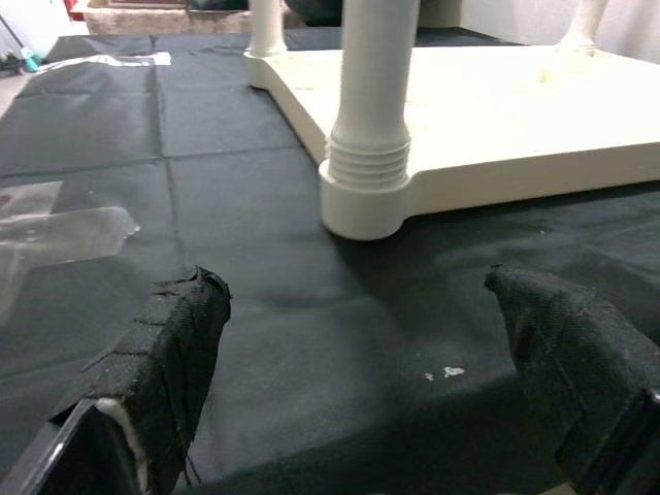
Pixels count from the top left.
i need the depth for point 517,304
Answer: It's about 0.092 metres away.
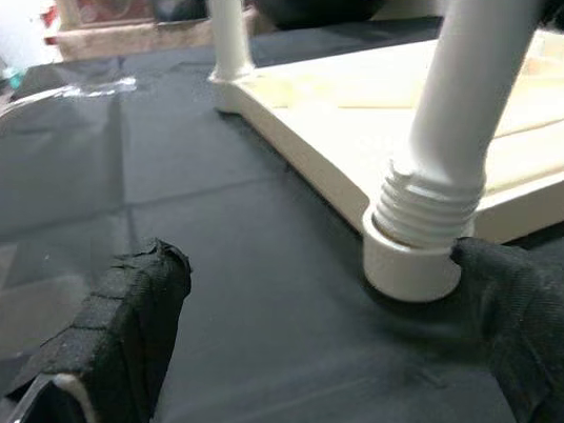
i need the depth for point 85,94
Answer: It's about 0.587 metres away.
